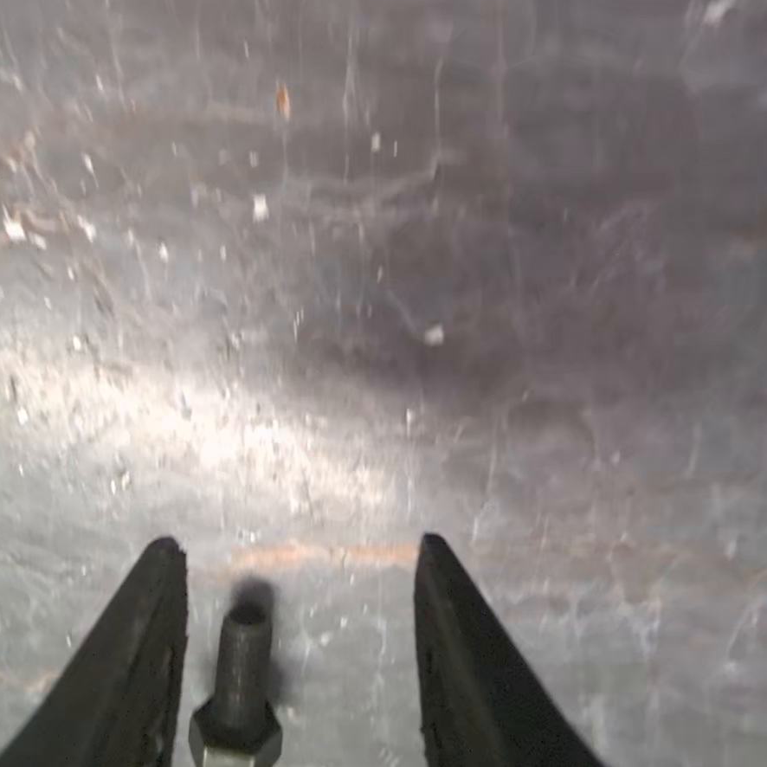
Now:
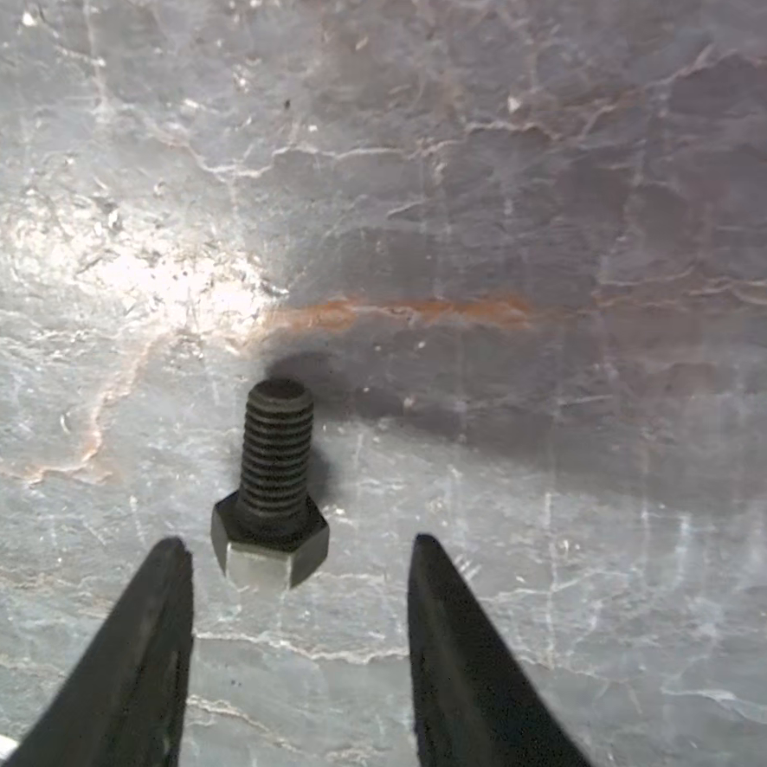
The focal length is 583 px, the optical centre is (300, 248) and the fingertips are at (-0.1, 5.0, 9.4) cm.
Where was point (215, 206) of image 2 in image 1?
[202, 475]
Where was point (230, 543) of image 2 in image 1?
[206, 747]
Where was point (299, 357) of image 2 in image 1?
[261, 587]
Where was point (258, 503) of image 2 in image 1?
[227, 711]
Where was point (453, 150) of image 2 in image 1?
[371, 445]
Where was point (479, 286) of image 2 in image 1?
[391, 536]
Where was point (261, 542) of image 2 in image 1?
[229, 747]
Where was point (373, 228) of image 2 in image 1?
[317, 495]
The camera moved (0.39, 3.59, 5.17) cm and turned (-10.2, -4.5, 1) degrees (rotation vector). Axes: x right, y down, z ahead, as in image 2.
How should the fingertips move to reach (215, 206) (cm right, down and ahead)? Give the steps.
Match in image 1: (202, 475)
Lens distortion: small, but non-square pixels can throw off triangulation
Depth by eye ≈ 11.3 cm
Right of the camera = (x - centre x) × depth / focal length = (215 - 300) × 11.3 / 583 = -1.6 cm
Down from the camera = (y - centre y) × depth / focal length = (206 - 248) × 11.3 / 583 = -0.8 cm
From the fingertips = (right, down, depth) - fingertips = (-1.6, -0.8, 11.3) - (-0.1, 5.0, 9.4) = (-1.5, -5.8, 1.9) cm
Between the fingers? no
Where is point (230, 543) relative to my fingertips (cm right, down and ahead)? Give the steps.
Match in image 1: (206, 747)
Lens distortion: small, but non-square pixels can throw off triangulation
Depth by eye ≈ 11.1 cm
Right of the camera ≈ -1.3 cm
Down from the camera ≈ 5.3 cm
From the fingertips = (right, down, depth) - fingertips = (-1.3, 5.3, 11.1) - (-0.1, 5.0, 9.4) = (-1.2, 0.3, 1.7) cm
Between the fingers? maybe
